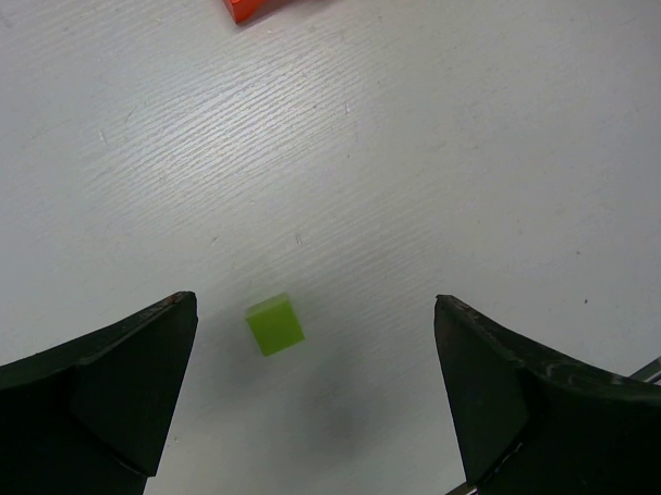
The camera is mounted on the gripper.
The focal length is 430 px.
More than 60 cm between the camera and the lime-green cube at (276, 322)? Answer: No
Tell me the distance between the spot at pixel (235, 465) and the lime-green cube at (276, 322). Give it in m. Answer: 0.098 m
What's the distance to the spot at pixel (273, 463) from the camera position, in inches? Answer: 10.5 in
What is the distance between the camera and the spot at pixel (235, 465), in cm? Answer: 26.2 cm
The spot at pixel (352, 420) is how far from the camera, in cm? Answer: 27.1 cm
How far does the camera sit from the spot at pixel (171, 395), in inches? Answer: 5.0 in
